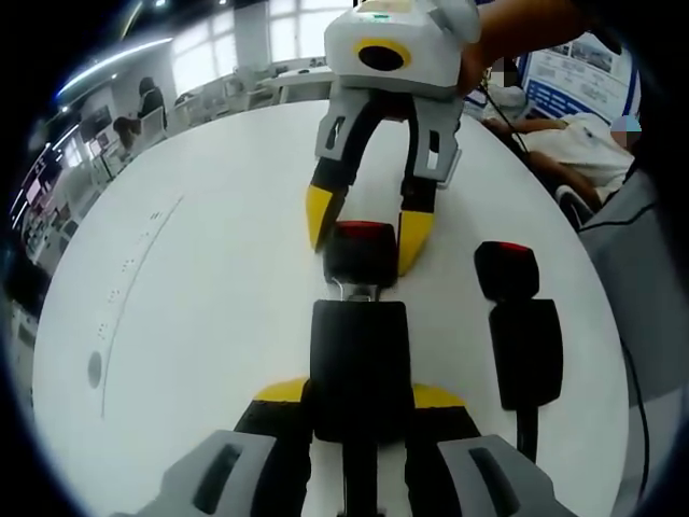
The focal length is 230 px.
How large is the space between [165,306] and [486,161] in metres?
0.473

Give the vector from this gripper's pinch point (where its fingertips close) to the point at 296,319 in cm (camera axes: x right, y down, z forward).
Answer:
(-4.3, -2.9, 3.4)

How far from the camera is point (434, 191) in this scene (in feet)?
0.453

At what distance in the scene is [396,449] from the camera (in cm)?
10.2

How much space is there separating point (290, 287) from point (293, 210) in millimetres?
88

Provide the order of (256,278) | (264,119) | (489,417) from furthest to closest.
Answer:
1. (264,119)
2. (256,278)
3. (489,417)

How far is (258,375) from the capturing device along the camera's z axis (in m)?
0.127

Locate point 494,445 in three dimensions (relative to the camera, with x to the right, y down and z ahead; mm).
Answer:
(45, 54, 48)

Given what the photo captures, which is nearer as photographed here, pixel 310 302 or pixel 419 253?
pixel 310 302

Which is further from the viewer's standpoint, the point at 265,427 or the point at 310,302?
the point at 310,302

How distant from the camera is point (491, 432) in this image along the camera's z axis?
103 millimetres

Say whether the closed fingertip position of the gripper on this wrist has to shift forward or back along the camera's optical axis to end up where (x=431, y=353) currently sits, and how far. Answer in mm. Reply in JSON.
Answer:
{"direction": "forward", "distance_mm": 21}

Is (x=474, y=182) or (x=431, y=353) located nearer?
(x=431, y=353)

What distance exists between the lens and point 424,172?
5.24 inches

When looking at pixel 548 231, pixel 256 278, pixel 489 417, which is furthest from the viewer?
pixel 548 231

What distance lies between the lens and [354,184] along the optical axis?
0.779 feet

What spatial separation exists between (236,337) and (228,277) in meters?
0.055

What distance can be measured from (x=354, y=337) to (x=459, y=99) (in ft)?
0.551

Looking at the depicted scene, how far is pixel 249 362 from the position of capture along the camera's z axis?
0.131 metres

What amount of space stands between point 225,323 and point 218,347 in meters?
0.019

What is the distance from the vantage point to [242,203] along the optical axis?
223mm

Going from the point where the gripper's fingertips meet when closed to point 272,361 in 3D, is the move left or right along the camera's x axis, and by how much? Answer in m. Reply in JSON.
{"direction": "left", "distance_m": 0.056}

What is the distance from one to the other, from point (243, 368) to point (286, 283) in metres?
0.070

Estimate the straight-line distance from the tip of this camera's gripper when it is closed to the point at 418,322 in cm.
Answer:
5.9

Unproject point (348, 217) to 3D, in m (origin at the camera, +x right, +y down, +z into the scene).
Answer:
(-0.006, -0.055, 0.206)

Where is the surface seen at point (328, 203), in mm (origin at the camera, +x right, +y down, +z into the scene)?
(-18, -52, 156)

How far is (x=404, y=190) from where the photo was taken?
0.464ft
